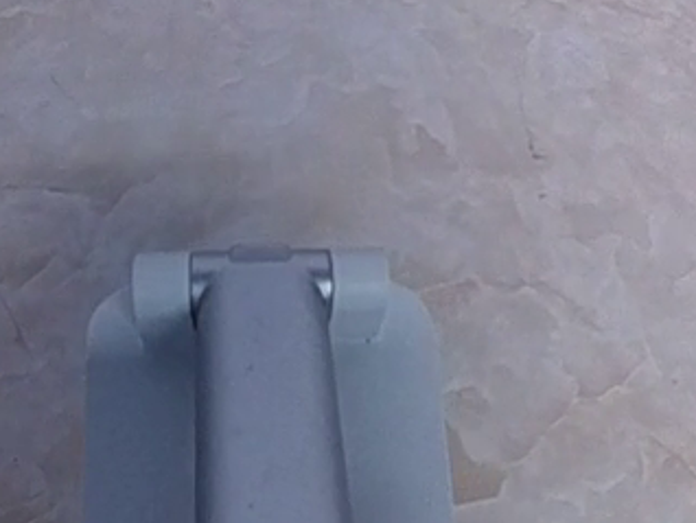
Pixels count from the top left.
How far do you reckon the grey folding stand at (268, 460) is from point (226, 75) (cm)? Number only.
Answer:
17.8
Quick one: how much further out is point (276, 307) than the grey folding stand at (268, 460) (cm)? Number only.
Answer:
2.8
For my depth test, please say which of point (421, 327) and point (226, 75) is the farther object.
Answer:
point (226, 75)
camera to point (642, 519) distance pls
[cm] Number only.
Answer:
18.9
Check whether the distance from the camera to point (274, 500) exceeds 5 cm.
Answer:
Yes.
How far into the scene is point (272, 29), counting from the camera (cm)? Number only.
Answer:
25.9
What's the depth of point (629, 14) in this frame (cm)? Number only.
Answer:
29.3
